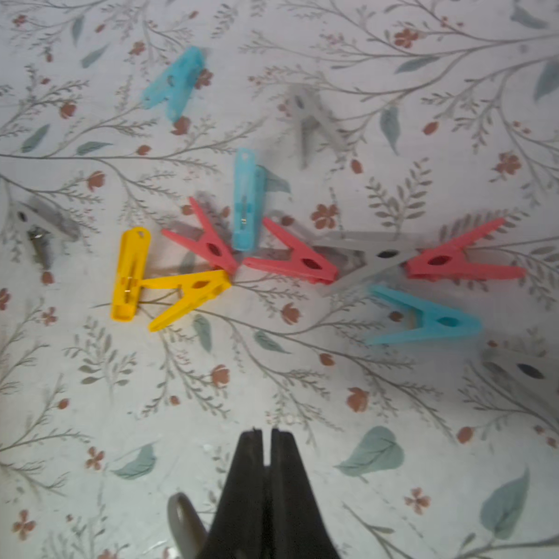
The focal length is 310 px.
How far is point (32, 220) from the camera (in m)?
0.223
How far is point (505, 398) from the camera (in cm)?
15.6
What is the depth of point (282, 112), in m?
0.220
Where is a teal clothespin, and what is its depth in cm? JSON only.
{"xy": [442, 321], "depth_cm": 16.2}
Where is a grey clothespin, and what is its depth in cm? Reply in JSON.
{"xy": [308, 115], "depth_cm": 20.1}
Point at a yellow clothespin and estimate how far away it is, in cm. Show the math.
Pixel: (137, 237)
Edges: (123, 321), (137, 227)
Size in pixels = √((137 − 123)² + (321 − 227)²) = 95 px
True size ≈ 5.6 cm
Distance from the camera = focal length × true size / size in pixels = 310 × 5.6 / 95 = 18.3 cm
